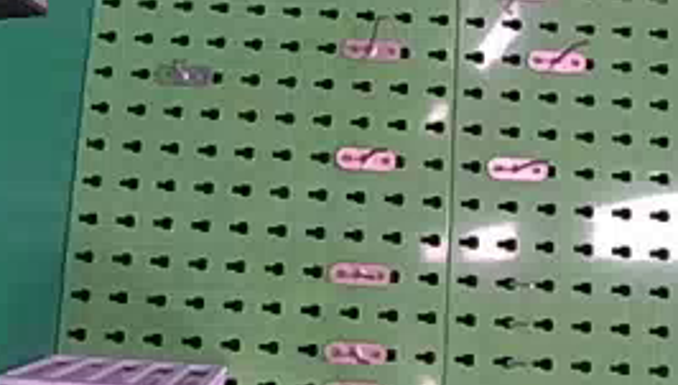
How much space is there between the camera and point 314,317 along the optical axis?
0.71 m

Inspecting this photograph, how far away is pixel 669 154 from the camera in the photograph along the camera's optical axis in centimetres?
74.8

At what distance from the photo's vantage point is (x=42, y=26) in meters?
0.59

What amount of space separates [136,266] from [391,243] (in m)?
0.33

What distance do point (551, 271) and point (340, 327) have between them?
28.0cm

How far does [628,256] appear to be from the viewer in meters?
0.74

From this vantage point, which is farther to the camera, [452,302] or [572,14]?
[572,14]

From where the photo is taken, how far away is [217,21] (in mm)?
733

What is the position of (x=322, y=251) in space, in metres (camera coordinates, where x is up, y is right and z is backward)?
(-0.076, -0.023, -0.706)

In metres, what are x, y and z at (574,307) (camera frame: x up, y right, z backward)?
(-0.147, 0.299, -0.717)

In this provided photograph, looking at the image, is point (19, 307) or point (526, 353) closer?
point (19, 307)

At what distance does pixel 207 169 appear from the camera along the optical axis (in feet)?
2.33

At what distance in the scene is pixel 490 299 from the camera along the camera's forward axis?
28.04 inches

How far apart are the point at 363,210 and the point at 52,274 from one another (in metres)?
0.40

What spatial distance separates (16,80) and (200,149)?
0.24 m

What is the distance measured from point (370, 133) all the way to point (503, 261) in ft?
0.78

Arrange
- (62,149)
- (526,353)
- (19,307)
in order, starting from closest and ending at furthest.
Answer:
1. (19,307)
2. (62,149)
3. (526,353)

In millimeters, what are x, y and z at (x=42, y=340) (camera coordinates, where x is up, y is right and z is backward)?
(-177, -356, -629)

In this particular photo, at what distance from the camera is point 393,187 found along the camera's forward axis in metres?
0.72

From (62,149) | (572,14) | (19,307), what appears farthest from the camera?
(572,14)

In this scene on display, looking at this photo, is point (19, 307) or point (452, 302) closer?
point (19, 307)

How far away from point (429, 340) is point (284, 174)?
0.922ft

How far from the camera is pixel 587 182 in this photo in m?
0.74
